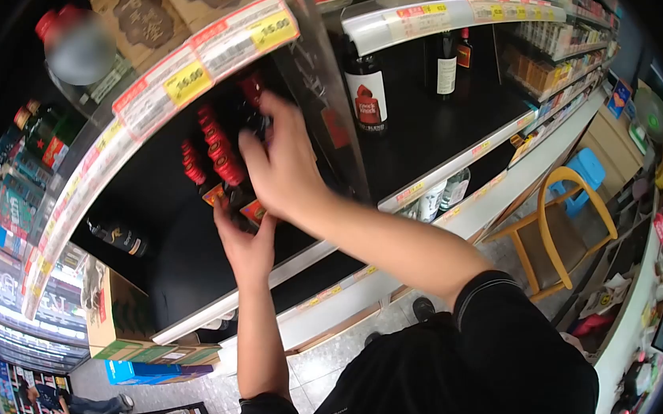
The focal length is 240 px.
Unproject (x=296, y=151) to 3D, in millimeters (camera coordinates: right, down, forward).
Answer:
(-35, -58, 246)

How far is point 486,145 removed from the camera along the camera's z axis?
0.436 metres

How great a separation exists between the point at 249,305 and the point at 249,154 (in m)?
0.222

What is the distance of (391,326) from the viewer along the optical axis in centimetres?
131.2

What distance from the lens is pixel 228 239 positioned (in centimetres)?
34.5

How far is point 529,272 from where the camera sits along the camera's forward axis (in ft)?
2.938

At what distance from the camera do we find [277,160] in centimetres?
23.9

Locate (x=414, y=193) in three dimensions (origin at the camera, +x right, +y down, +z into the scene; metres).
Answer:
(0.154, -0.027, 0.436)

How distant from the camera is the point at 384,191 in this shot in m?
0.607

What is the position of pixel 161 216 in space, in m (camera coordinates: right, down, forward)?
(-0.433, 0.015, 0.512)

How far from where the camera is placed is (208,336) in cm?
87.1

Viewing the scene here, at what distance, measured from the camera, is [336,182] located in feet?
1.628

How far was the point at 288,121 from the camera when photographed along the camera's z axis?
0.250 metres
